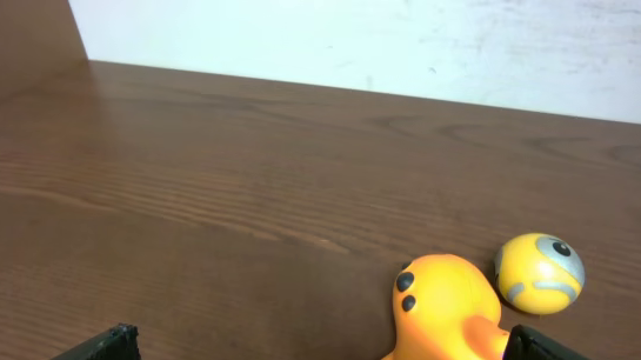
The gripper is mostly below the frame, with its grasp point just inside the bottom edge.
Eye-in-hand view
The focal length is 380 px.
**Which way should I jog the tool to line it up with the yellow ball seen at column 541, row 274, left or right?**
With respect to the fingers, the yellow ball seen at column 541, row 274 is located on the right.

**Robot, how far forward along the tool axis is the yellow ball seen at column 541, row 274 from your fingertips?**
Only counting the approach direction, the yellow ball seen at column 541, row 274 is forward of the fingertip plane by 13.8 centimeters.

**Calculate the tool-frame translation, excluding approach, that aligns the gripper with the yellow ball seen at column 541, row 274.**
In gripper coordinates, pointing the fingers straight at the yellow ball seen at column 541, row 274 calls for a shift of 15.0 centimeters right and 7.6 centimeters down.

